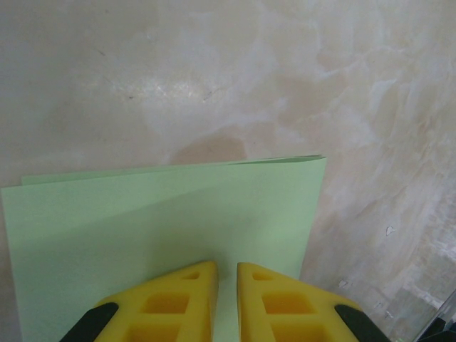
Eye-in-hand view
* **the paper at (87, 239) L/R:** left
